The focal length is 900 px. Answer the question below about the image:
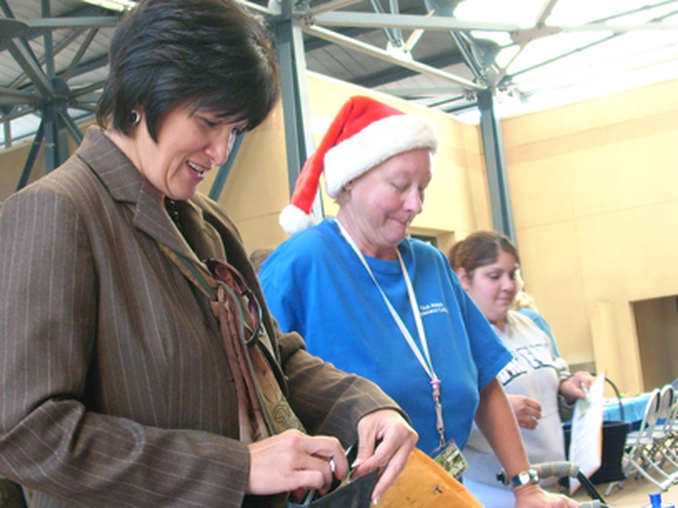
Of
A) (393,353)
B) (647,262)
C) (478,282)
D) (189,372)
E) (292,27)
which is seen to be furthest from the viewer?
(647,262)

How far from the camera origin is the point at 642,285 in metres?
14.8

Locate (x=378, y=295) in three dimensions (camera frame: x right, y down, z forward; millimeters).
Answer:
(86, 90, 1965)

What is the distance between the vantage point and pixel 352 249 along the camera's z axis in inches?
79.4

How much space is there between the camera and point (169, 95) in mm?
1156

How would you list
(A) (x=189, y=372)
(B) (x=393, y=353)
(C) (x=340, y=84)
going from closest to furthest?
(A) (x=189, y=372)
(B) (x=393, y=353)
(C) (x=340, y=84)

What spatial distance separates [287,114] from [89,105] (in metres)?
4.74

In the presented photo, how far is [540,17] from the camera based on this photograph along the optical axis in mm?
12021

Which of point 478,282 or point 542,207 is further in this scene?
point 542,207

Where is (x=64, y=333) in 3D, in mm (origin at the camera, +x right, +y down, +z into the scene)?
(-309, 90, 1007)

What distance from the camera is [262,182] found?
11.4 metres

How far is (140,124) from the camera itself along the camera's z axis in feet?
3.95

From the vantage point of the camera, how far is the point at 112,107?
1.23 meters

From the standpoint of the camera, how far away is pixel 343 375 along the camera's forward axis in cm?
140

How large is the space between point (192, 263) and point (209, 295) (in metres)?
0.05

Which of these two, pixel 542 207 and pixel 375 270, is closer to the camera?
pixel 375 270

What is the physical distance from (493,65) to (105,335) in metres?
14.6

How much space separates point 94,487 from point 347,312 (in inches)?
37.5

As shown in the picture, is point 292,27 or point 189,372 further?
point 292,27

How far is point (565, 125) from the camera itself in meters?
15.5

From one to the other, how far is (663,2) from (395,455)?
14.6 metres

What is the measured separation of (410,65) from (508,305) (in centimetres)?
996

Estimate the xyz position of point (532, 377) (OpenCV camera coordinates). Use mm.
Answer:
(682, 436, 3214)
